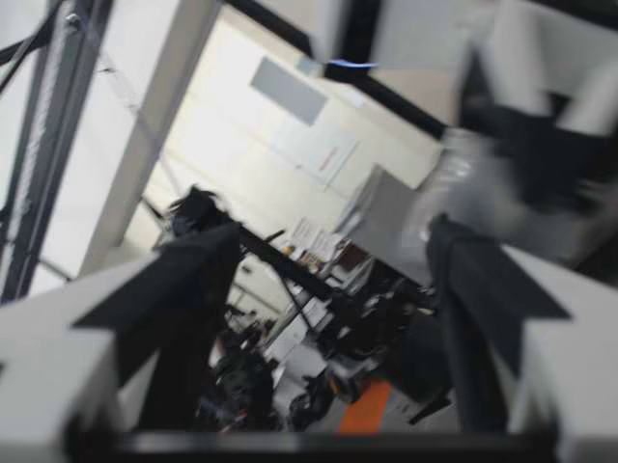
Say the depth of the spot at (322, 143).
394.7 centimetres

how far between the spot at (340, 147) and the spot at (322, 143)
12.0 centimetres

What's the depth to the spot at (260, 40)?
373.1 centimetres

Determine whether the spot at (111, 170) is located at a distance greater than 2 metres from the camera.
Yes

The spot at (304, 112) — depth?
386.8 centimetres

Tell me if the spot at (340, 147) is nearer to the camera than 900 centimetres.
Yes

